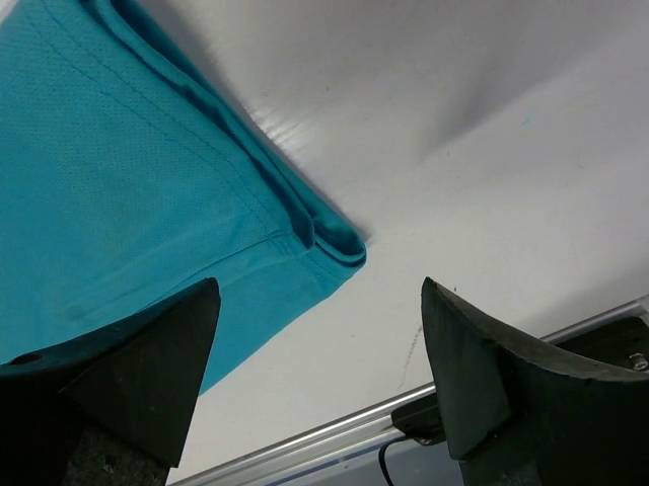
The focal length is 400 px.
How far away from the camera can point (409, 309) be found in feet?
0.81

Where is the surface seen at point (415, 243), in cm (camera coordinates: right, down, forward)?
(4.4, 0.1, 21.1)

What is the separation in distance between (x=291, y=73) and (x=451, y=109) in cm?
6.7

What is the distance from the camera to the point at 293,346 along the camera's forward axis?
10.31 inches

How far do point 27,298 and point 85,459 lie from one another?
18.1cm

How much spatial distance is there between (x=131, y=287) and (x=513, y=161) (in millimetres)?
202

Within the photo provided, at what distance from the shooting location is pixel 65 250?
192 mm

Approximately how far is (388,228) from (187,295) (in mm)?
110

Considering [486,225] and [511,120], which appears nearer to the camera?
[511,120]

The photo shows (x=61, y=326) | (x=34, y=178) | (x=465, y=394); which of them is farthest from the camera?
(x=61, y=326)

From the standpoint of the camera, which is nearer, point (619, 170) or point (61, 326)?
point (619, 170)

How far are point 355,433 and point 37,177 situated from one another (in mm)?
310

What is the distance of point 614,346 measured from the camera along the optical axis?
282mm

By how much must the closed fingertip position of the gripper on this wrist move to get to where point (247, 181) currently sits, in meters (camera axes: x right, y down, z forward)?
(-0.031, -0.044, 0.023)

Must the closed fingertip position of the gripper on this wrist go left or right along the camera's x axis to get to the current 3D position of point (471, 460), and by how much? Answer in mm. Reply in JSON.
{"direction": "right", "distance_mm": 39}

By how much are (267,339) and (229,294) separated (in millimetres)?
48

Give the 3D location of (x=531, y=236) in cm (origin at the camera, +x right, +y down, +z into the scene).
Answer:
(10.8, -0.2, 21.5)

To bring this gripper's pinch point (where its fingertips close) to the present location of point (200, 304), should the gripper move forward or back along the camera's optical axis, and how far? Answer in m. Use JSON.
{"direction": "back", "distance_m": 0.021}

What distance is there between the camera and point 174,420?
0.11 meters

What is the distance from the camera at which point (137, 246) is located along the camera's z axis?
7.62 inches

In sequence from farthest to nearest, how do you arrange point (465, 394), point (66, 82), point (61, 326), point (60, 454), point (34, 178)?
point (61, 326)
point (34, 178)
point (66, 82)
point (465, 394)
point (60, 454)

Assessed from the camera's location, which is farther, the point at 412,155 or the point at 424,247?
the point at 424,247

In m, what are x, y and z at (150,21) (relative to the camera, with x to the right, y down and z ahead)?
(-0.061, -0.074, 0.133)

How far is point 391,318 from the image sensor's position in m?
0.25

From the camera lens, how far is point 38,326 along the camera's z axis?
0.738ft

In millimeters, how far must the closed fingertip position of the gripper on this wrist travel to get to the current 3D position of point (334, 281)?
68

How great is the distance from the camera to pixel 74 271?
0.20 m
